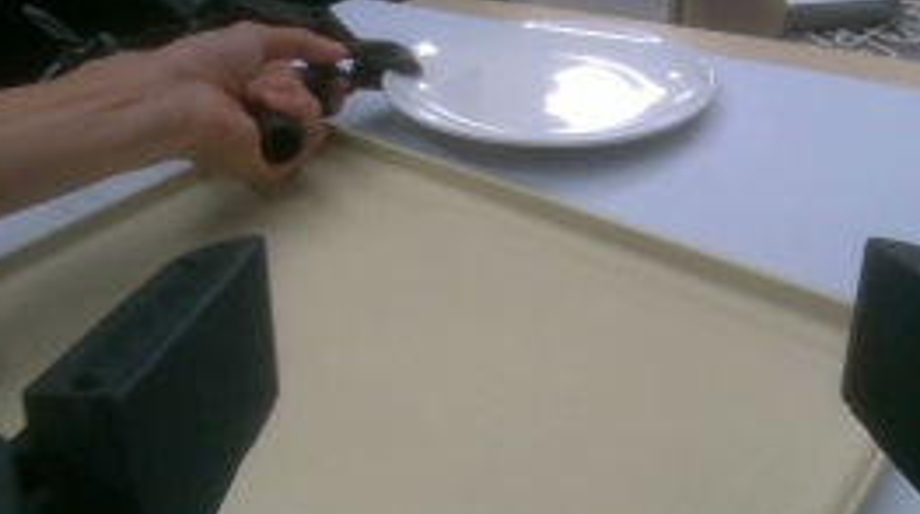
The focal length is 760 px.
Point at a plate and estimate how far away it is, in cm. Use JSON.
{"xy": [533, 82], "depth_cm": 51.8}
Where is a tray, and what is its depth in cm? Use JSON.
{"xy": [564, 459], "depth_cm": 25.0}
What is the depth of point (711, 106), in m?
0.462
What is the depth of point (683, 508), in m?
0.230
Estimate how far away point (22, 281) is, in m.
0.376
